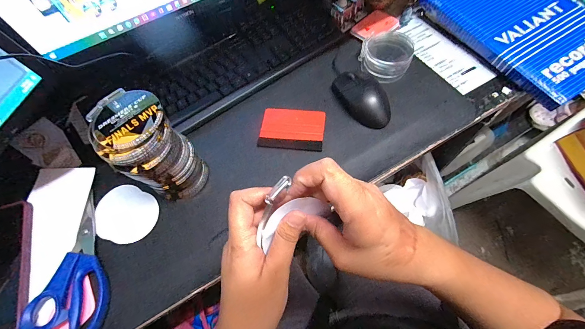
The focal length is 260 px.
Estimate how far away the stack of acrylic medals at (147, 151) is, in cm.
34.4
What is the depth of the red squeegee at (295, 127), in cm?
41.6
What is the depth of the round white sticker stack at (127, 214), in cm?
37.7
